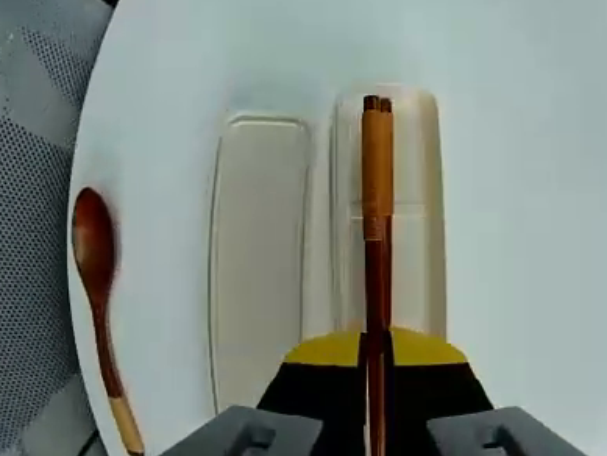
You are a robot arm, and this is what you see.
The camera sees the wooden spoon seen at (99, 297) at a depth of 17.7 cm.
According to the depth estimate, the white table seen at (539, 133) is 16.3 cm from the camera.
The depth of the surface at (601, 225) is 15.6 cm.
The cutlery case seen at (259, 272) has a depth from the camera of 17.6 cm.
